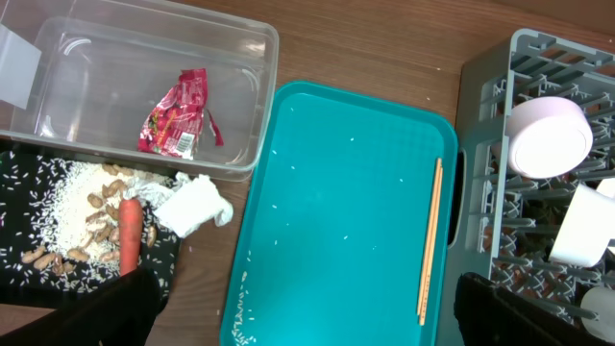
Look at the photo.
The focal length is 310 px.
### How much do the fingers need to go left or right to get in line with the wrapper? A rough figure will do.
Left: 0.18 m.

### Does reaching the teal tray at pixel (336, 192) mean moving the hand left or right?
Right.

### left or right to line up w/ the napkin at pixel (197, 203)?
Left.

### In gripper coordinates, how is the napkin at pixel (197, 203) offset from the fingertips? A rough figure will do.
Left: 0.13 m / down: 0.13 m / forward: 0.25 m.

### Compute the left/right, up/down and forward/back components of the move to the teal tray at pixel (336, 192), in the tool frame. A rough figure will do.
Right: 0.04 m / down: 0.16 m / forward: 0.34 m.

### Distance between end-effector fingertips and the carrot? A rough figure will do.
0.38 m.

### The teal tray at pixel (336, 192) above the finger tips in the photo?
Yes.

